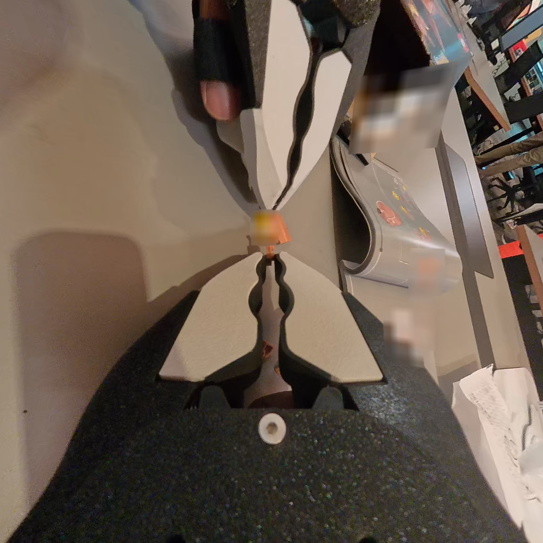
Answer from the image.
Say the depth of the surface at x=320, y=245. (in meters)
approximately 0.195 meters
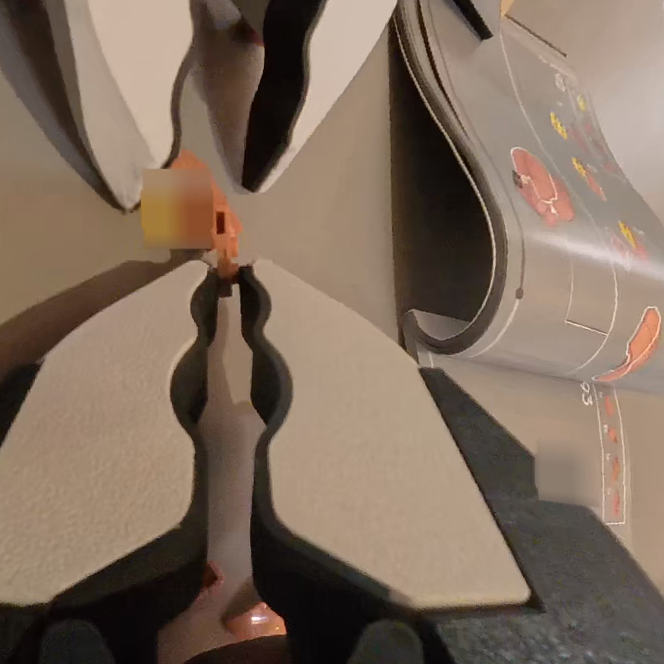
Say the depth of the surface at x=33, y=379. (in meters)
approximately 0.086 meters
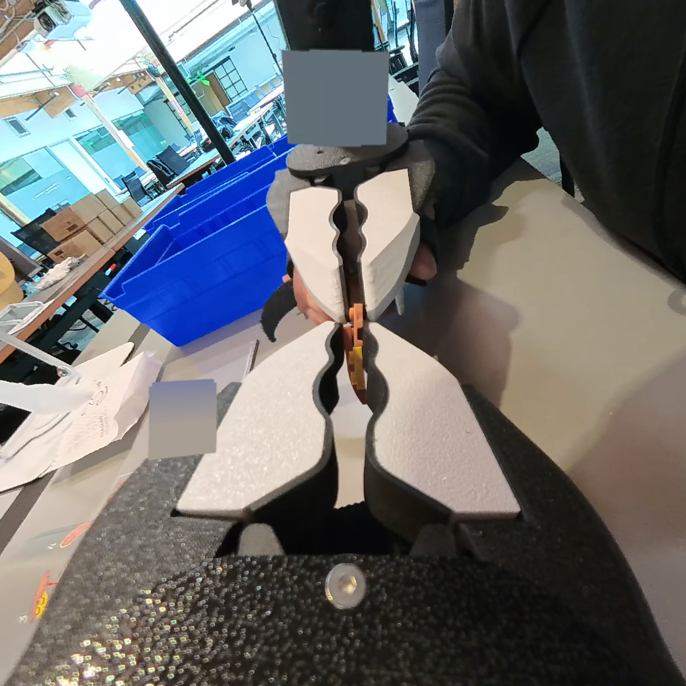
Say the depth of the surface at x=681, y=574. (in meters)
approximately 0.116 meters
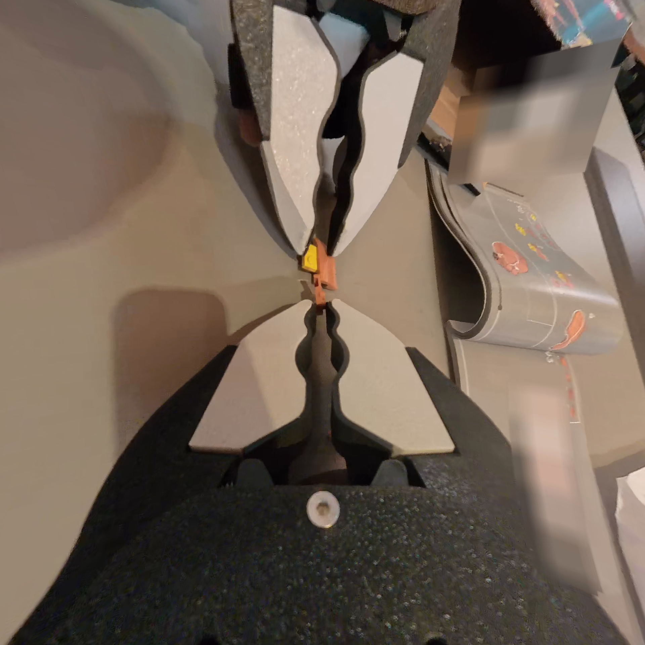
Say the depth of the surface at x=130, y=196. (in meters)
approximately 0.138 meters
